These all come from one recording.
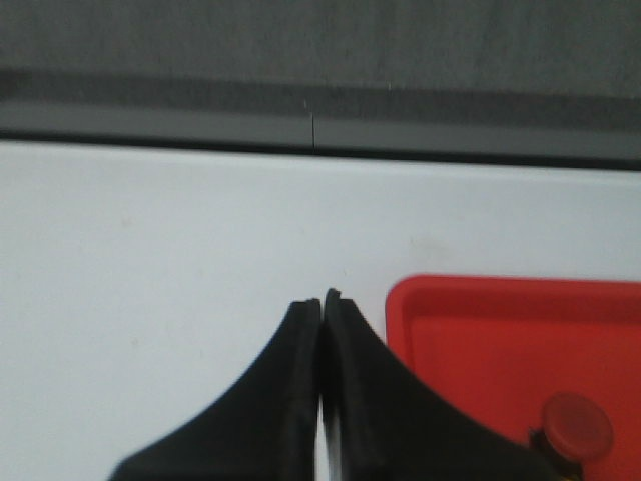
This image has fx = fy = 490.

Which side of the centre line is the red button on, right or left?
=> right
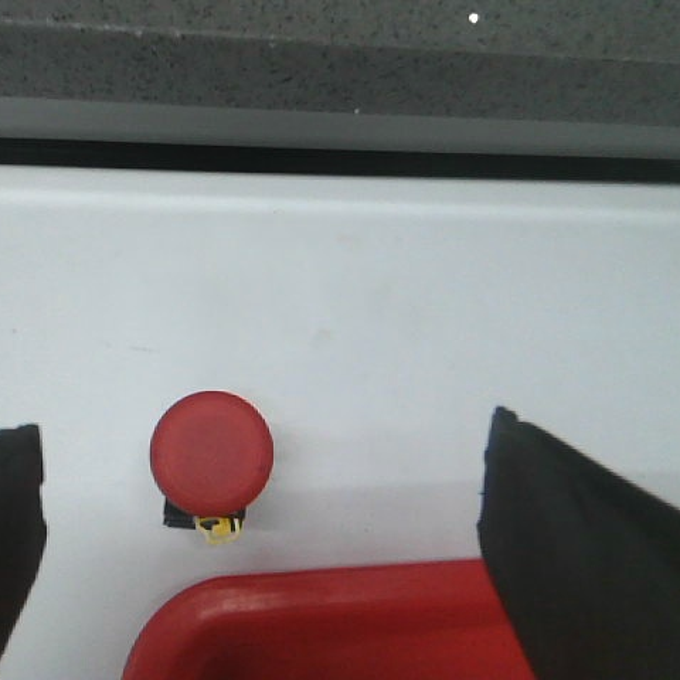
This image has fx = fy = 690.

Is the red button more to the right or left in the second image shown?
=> left
